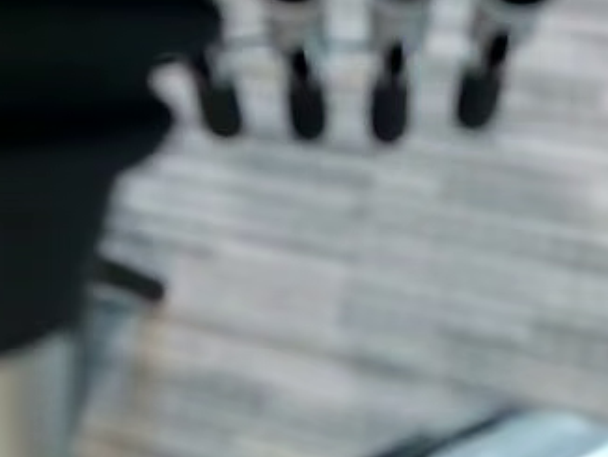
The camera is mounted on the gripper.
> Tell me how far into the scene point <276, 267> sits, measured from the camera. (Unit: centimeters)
65.7
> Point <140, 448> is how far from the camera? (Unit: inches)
24.3
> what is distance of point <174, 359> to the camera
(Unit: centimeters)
64.4
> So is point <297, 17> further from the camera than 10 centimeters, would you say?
yes
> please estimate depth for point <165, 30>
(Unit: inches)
2.7
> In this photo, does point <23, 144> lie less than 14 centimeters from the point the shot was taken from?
yes
